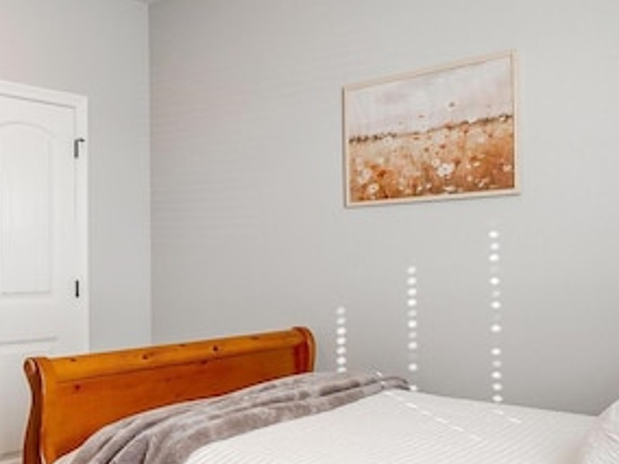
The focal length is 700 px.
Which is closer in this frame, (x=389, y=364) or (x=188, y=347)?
(x=188, y=347)

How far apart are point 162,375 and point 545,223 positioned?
4.79 ft

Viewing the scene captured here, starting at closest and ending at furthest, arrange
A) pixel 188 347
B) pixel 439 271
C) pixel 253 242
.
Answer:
pixel 188 347
pixel 439 271
pixel 253 242

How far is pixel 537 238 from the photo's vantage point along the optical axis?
2721mm

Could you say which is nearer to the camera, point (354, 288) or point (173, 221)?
point (354, 288)

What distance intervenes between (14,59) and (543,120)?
2.36 m

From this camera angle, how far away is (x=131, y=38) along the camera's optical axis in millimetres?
3923

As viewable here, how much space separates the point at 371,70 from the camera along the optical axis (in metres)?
3.15

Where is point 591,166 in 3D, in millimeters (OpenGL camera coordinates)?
(928, 215, -2637)

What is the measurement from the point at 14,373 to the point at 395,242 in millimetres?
1887

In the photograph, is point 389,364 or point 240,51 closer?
point 389,364

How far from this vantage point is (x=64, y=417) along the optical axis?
1965 mm

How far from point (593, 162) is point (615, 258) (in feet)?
1.09

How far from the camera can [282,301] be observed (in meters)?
3.39

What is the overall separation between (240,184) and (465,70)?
1.20 meters

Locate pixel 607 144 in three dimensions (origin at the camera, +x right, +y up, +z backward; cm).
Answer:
(97, 28, -261)

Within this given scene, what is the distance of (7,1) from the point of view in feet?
10.7

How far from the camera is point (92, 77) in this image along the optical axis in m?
3.68

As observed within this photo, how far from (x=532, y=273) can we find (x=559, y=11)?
918mm

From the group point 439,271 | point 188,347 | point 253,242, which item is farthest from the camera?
point 253,242

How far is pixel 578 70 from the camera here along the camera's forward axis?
2.67 m

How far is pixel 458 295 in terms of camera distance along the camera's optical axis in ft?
9.45

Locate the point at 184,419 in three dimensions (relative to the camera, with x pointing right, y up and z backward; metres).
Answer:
(-0.35, -0.52, -1.89)
